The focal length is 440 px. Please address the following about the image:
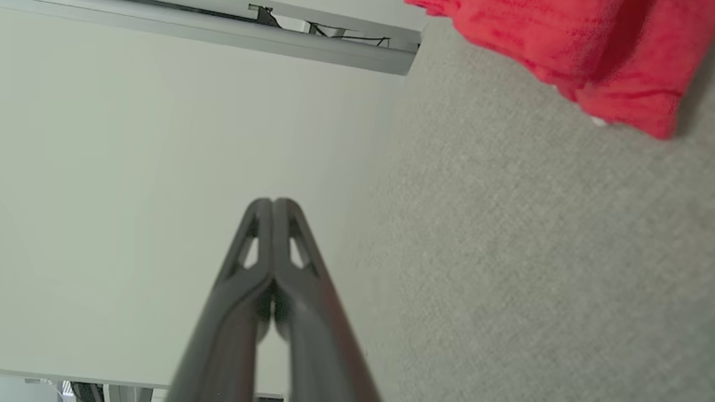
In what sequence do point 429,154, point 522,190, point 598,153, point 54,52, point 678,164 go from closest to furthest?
point 678,164 < point 598,153 < point 522,190 < point 429,154 < point 54,52

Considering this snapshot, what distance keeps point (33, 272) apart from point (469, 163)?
3.127 ft

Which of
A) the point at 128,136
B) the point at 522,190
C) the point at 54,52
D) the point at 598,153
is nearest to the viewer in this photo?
the point at 598,153

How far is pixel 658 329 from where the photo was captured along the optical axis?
0.146m

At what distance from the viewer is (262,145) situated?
738 mm

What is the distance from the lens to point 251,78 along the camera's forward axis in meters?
0.662

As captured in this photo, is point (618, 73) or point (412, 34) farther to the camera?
point (412, 34)

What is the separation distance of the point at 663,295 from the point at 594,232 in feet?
0.102

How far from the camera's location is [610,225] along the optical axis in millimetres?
165

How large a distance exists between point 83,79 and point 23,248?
0.417 metres

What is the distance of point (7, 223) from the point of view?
73.5 centimetres

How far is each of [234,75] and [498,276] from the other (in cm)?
55.7

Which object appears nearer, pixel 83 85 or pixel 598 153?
pixel 598 153

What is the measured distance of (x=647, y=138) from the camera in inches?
6.13

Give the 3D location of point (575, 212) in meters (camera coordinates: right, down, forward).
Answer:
(0.081, 0.004, 0.179)

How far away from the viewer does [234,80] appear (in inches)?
25.90

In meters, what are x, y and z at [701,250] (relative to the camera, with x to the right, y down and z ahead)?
(0.095, 0.014, 0.137)

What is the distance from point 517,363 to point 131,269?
86.1 cm

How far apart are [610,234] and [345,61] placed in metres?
0.573

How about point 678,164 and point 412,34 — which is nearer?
point 678,164

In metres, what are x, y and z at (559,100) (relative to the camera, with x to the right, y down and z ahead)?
(0.082, -0.042, 0.195)

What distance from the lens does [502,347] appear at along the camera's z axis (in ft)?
0.682

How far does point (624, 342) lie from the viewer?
6.11 inches
